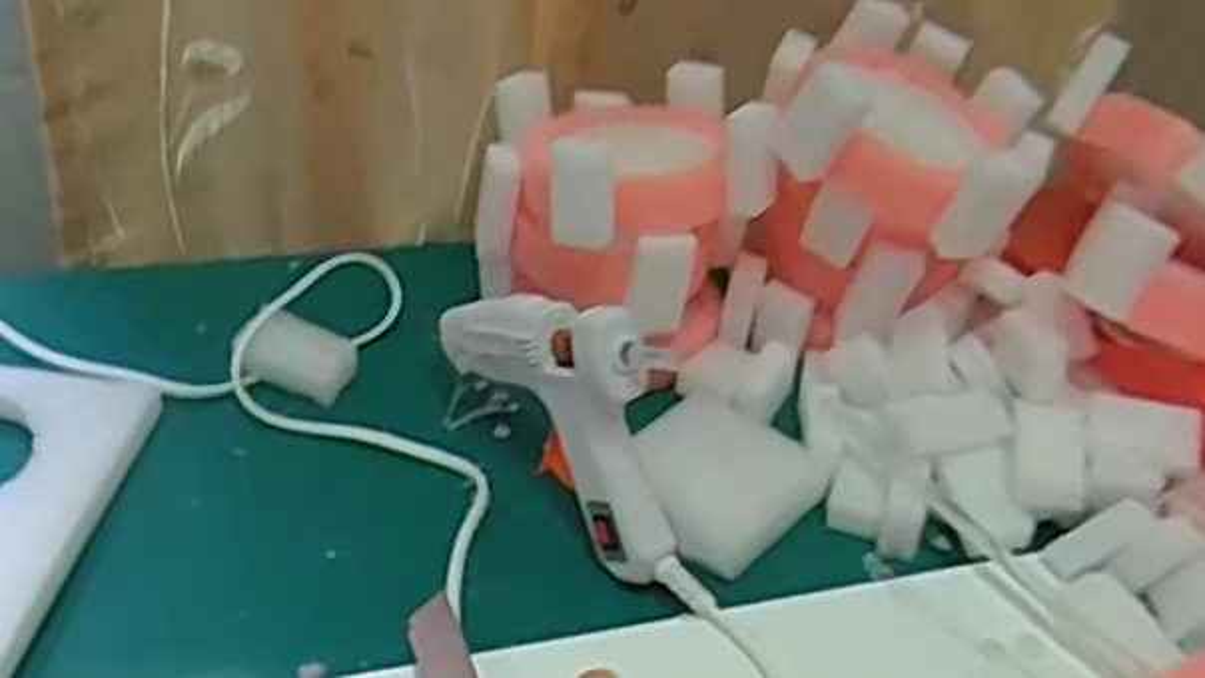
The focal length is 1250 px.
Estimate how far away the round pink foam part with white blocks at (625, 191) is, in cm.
58.5
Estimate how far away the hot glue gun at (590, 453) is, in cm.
49.4
